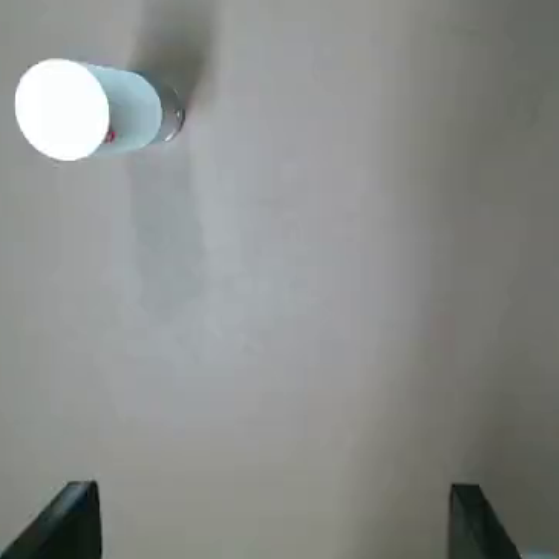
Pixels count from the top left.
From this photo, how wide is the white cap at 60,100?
5.9 cm
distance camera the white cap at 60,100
35.8 cm
